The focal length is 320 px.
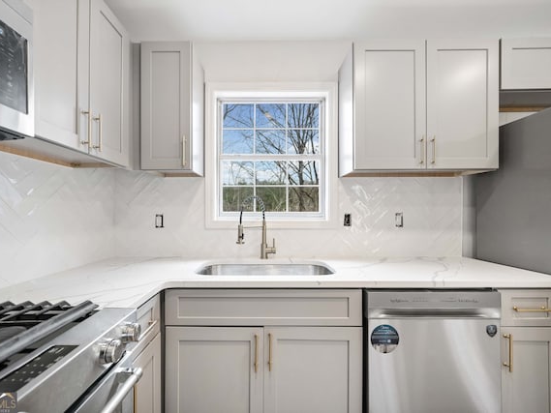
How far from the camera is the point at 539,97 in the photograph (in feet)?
7.17

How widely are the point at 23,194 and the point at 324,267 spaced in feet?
5.60

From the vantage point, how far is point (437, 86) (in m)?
2.00

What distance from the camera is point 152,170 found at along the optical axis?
6.67 feet

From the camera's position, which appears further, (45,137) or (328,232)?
(328,232)

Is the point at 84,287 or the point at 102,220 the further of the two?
the point at 102,220

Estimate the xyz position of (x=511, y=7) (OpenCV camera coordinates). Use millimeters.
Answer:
(1408, -1191, 1986)

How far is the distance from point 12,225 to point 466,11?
9.04 feet

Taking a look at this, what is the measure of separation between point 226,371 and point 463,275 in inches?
53.1

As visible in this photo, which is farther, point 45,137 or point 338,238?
point 338,238

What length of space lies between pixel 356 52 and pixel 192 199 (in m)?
1.46

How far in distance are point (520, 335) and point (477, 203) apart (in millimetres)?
959

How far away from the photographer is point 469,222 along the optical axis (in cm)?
238

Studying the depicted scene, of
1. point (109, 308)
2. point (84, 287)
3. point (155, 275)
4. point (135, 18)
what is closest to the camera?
point (109, 308)

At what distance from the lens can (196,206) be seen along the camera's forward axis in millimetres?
2363

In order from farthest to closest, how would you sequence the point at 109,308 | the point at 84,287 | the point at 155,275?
the point at 155,275 > the point at 84,287 > the point at 109,308

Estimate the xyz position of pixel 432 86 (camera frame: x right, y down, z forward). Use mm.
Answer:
(944, -725, 1993)

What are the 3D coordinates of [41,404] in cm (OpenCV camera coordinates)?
(-45, 38, 61)

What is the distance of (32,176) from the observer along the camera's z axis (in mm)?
1563

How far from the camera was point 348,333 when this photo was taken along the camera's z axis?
1.66 meters

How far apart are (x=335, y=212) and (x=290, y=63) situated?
114 centimetres

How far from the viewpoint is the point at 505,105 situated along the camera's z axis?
92.3 inches

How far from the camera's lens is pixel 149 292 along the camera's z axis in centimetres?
140
